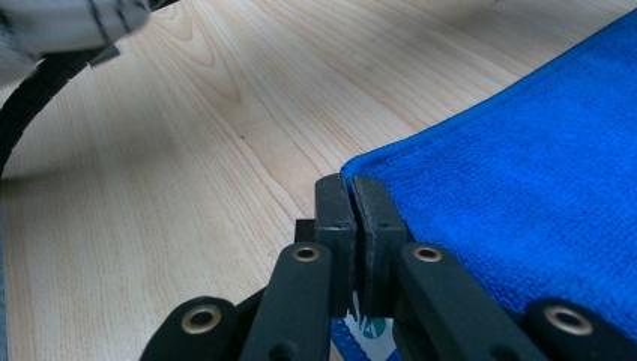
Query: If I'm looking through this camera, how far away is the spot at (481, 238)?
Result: around 101 millimeters
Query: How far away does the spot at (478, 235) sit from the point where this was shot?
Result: around 102 millimeters
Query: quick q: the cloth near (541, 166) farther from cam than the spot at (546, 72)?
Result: no
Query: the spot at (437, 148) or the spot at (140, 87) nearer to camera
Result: the spot at (437, 148)
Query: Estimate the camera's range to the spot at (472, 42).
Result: around 184 millimeters
